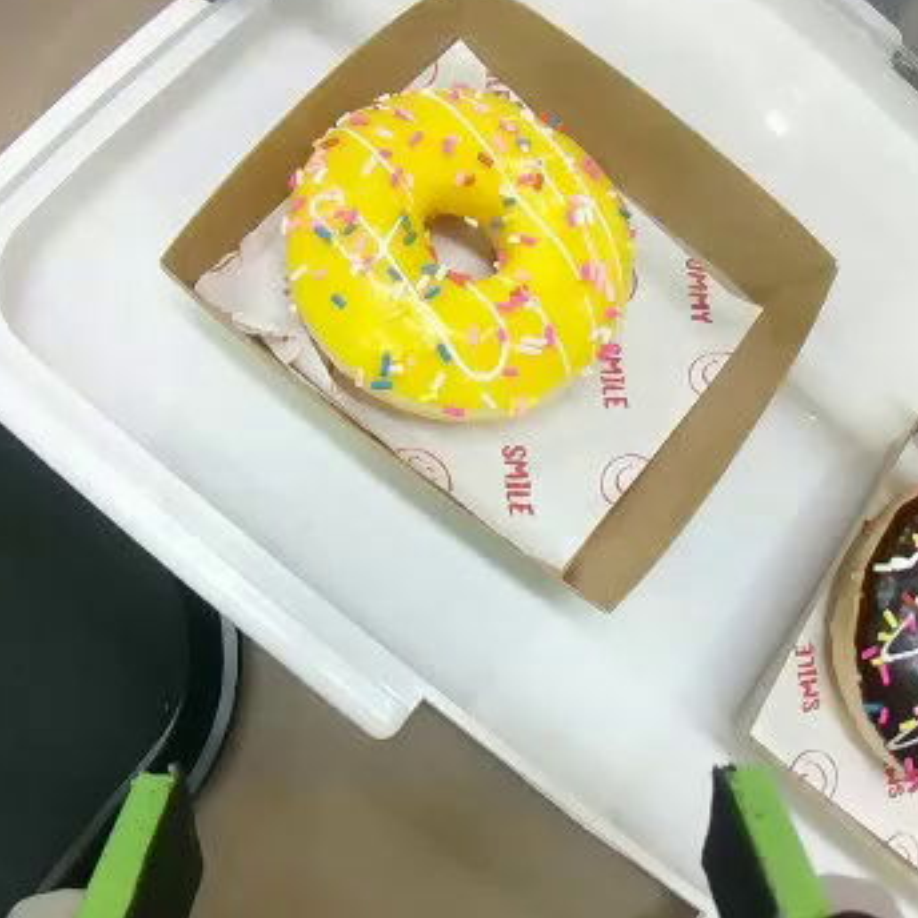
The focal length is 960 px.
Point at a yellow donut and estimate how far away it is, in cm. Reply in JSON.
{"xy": [446, 345], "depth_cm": 23.1}
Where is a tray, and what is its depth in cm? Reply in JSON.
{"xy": [60, 324], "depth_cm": 24.5}
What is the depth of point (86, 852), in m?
0.232
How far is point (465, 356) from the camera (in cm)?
23.2
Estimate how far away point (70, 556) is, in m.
0.246
